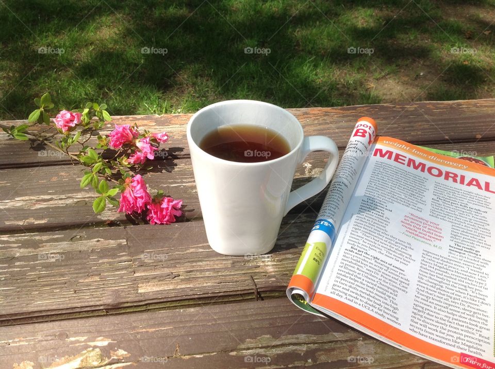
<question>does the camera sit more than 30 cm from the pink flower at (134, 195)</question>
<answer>yes</answer>
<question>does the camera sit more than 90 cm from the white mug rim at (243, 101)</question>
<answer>no</answer>
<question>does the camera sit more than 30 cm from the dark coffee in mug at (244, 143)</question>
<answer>yes</answer>
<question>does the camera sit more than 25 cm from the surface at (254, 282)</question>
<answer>yes</answer>
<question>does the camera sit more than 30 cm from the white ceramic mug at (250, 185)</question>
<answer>yes</answer>
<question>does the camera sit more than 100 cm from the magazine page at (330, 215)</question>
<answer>no</answer>
